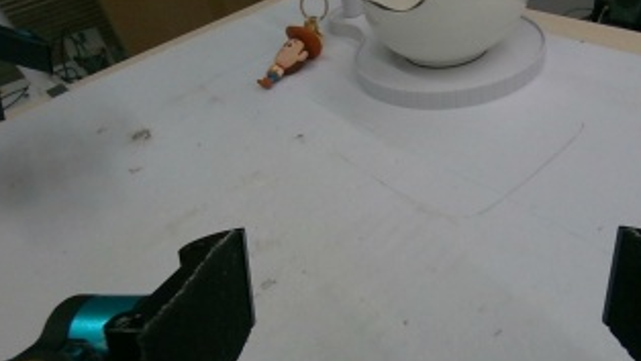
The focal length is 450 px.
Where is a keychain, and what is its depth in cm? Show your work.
Position in the image: (301, 47)
Opposite edges: (286, 36), (320, 54)
Apparent span = sqrt((320 - 286)**2 + (54 - 36)**2) = 38 px
Physical span ~ 3.7 cm
Distance from the camera = focal length * physical span / apparent span = 450 * 3.7 / 38 = 43.8 cm
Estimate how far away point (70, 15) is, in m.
2.014
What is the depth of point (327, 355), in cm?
20.8
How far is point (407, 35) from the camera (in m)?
0.330
